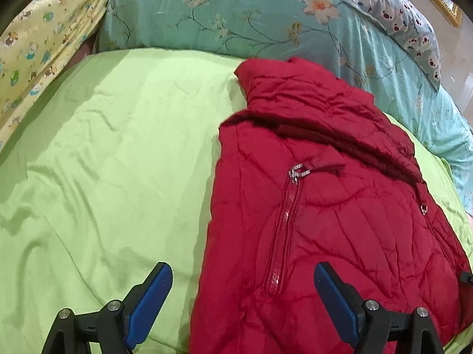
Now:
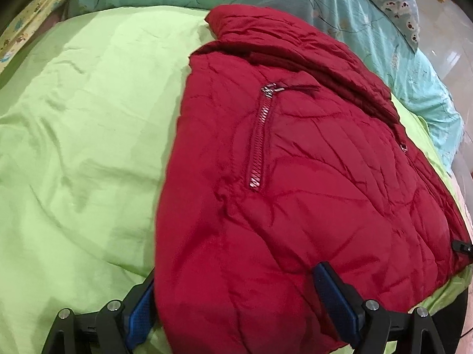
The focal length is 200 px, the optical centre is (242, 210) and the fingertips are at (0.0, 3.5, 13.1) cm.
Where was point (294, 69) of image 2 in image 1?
[321, 142]
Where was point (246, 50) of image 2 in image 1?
[275, 121]
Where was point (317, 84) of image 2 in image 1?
[342, 161]
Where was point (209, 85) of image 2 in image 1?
[237, 182]
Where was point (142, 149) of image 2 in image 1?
[175, 241]
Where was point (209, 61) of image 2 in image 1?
[239, 140]
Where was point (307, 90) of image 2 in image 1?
[332, 170]
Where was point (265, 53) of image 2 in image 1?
[293, 125]
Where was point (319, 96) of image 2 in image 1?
[343, 173]
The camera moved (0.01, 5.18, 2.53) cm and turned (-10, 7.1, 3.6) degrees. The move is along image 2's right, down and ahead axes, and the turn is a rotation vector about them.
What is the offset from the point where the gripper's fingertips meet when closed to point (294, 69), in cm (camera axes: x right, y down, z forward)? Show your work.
Same point in image 1: (321, 142)
Lens distortion: too large to triangulate
Depth by eye ≈ 22.9 cm
Right of the camera ≈ 7.5 cm
Down from the camera ≈ -20.4 cm
Offset = (right, down, depth) - fingertips = (7.5, -20.4, 22.9) - (0.0, 3.5, 13.1) = (7.5, -23.9, 9.8) cm
If I closed now, would that point be between the fingertips? no
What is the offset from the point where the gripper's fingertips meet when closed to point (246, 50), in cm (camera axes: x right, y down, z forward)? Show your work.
Same point in image 1: (275, 121)
Lens distortion: too large to triangulate
Depth by eye ≈ 20.6 cm
Right of the camera ≈ 0.6 cm
Down from the camera ≈ -21.7 cm
Offset = (right, down, depth) - fingertips = (0.6, -21.7, 20.6) - (0.0, 3.5, 13.1) = (0.6, -25.2, 7.5) cm
If I closed now, would that point be between the fingertips? no
